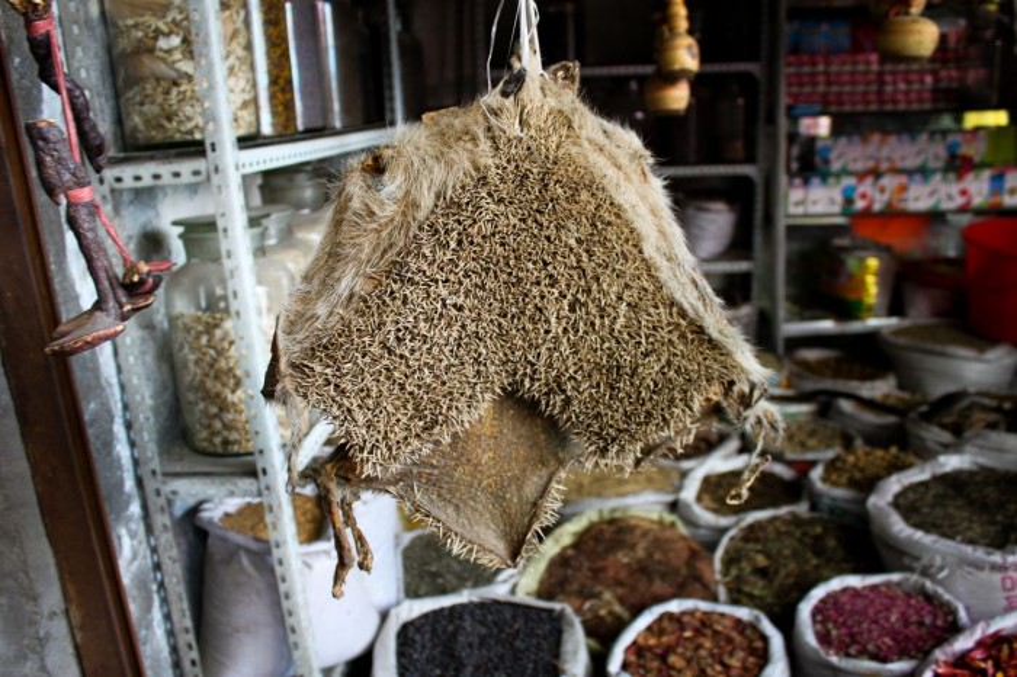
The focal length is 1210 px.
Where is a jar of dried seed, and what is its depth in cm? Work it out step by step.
Pixel: (215, 336)
Opposite edges: (209, 452), (212, 217)
Apparent size = √((212 - 209)² + (452 - 217)²) = 235 px
Actual size ≈ 30.6 cm
Depth = focal length · actual size / apparent size = 1210 · 30.6 / 235 = 157.6 cm
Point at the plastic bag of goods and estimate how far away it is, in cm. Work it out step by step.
Pixel: (618, 568)
Opposite edges: (516, 583), (709, 558)
Apparent size = √((709 - 516)² + (583 - 558)²) = 195 px
Actual size ≈ 36.4 cm
Depth = focal length · actual size / apparent size = 1210 · 36.4 / 195 = 225.9 cm
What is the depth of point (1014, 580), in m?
2.018
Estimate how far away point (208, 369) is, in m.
1.580
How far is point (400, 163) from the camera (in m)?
1.017
